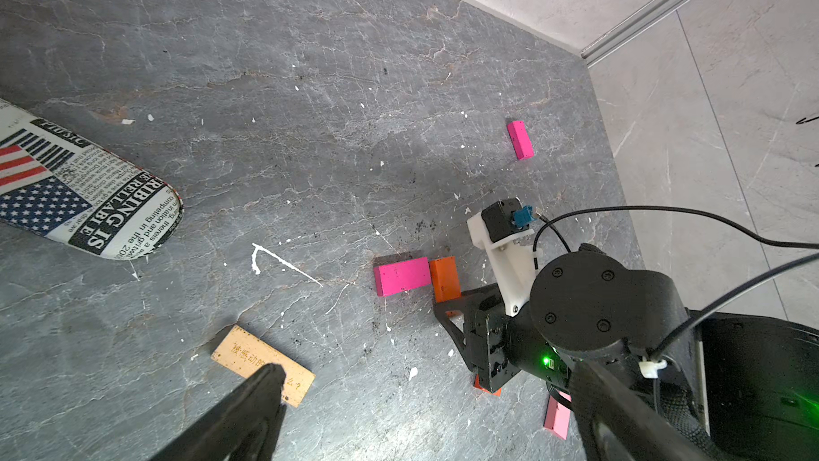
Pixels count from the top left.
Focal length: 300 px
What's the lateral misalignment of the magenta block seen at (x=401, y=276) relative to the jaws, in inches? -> Left by 1.1 inches.
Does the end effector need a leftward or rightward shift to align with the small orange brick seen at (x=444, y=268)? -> Right.
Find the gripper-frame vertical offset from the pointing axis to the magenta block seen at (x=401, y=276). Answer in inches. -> Down by 4.3 inches.
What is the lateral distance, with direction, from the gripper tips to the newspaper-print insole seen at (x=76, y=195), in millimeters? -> Left by 218 millimeters.
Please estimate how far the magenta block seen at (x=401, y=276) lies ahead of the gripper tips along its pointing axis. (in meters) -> 0.191 meters.
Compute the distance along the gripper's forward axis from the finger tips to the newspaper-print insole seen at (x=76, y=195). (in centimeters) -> 10.8 centimeters.
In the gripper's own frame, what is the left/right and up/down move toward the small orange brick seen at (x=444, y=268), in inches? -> Right by 0.7 inches, down by 4.7 inches.
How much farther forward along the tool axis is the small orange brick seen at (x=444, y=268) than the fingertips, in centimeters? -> 21.8 centimeters.
